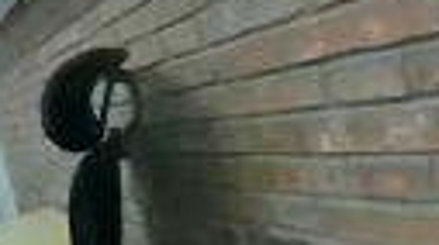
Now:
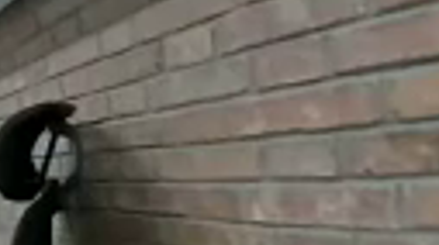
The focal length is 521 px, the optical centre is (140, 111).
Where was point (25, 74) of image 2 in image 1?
[80, 25]
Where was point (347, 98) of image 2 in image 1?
[411, 7]
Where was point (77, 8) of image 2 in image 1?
out of view
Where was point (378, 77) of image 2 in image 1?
out of view
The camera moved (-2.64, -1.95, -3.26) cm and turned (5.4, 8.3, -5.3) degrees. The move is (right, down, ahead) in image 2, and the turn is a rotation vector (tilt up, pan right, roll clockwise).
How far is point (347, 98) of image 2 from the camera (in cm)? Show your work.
Same point in image 1: (411, 7)
Lens distortion: too large to triangulate
Estimated depth ≈ 54.0 cm
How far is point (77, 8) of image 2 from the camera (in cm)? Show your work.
Same point in image 1: out of view, so can't triangulate
Estimated depth ≈ 95.2 cm
